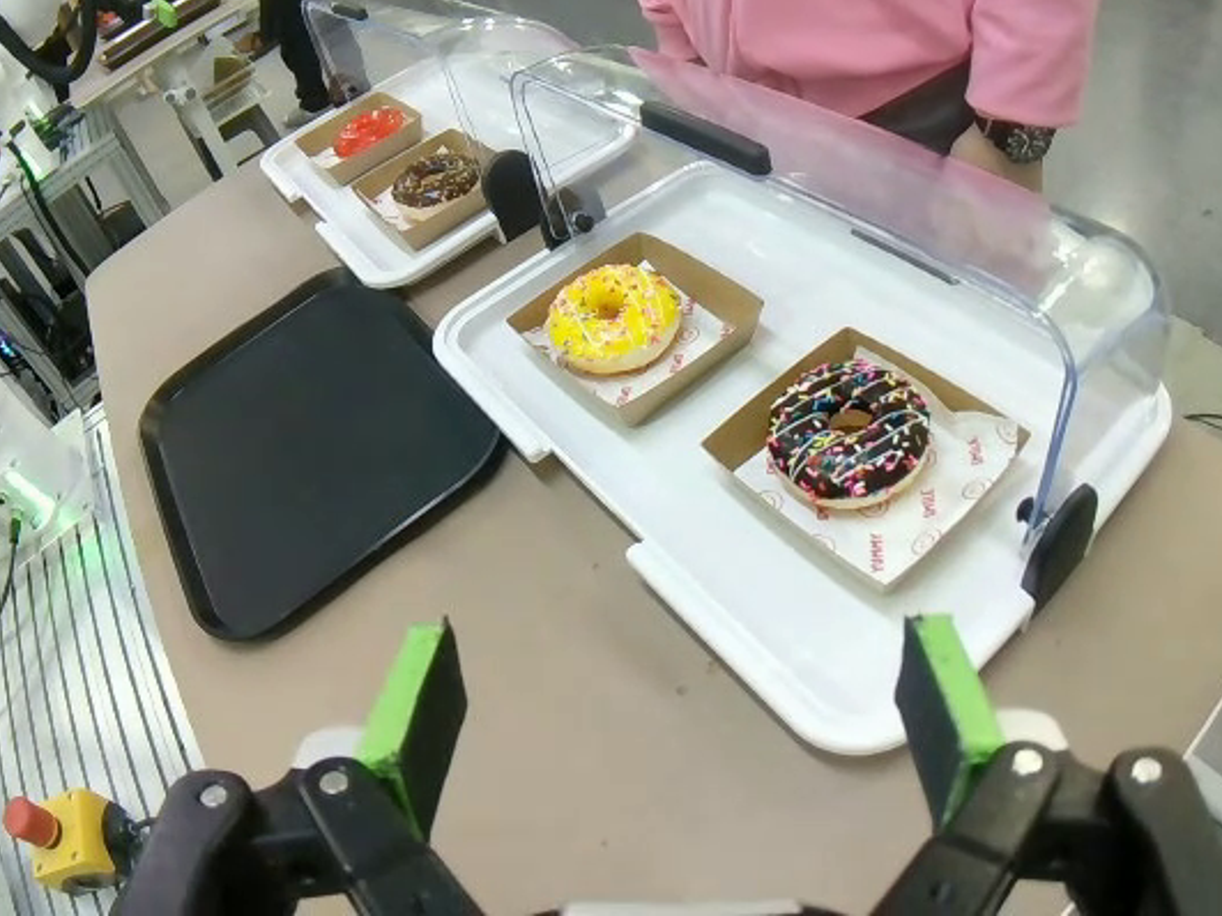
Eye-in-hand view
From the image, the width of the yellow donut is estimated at 0.092 m.
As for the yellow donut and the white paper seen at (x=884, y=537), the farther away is the yellow donut.
